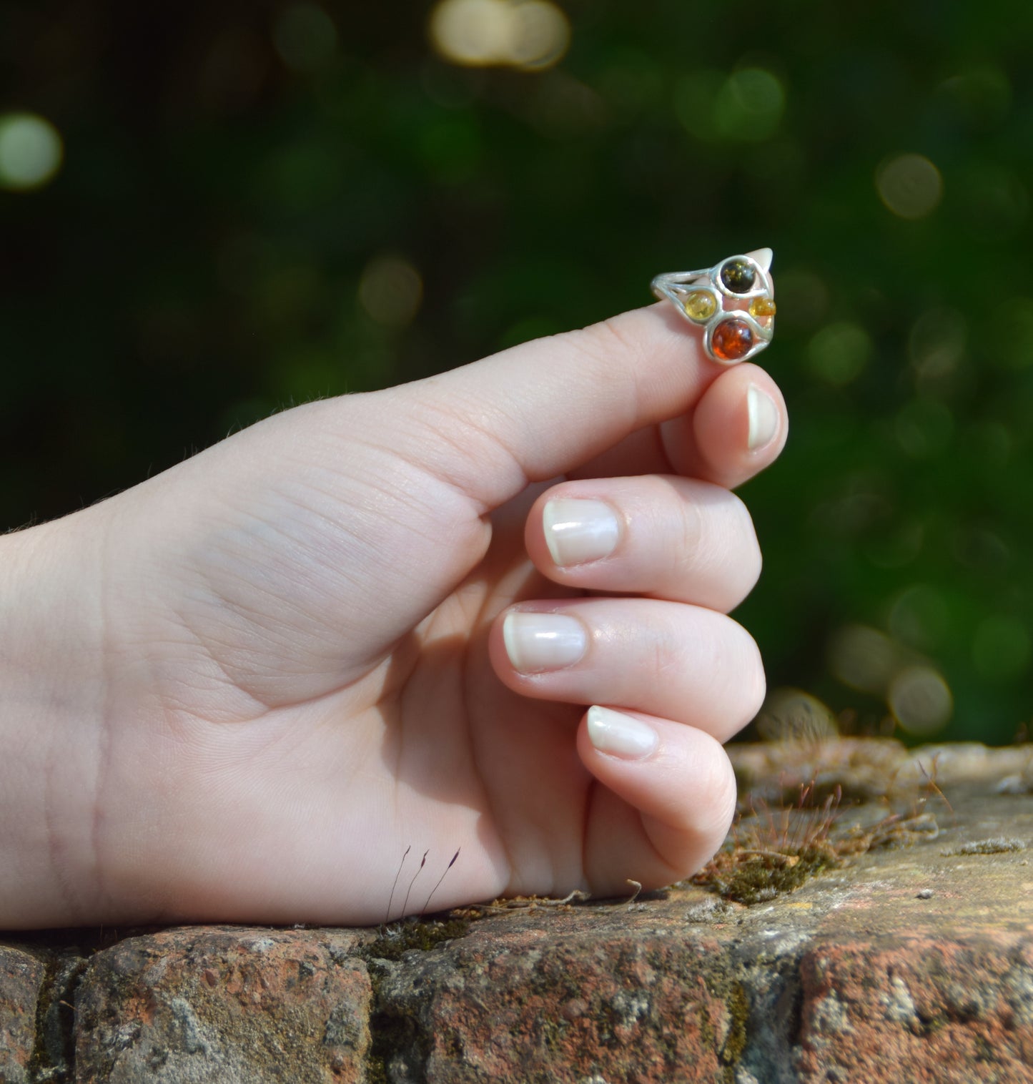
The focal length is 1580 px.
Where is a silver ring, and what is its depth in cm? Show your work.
Location: (726, 304)
Opposite edges: (658, 274), (774, 329)
Size in the image = sqrt((774 - 658)**2 + (329 - 274)**2) = 128 px
Real size ~ 1.7 cm
Distance from the camera = focal length * real size / size in the image = 1580 * 1.7 / 128 = 21.0 cm
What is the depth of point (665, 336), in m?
0.211
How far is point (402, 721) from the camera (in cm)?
22.8
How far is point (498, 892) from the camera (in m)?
0.225
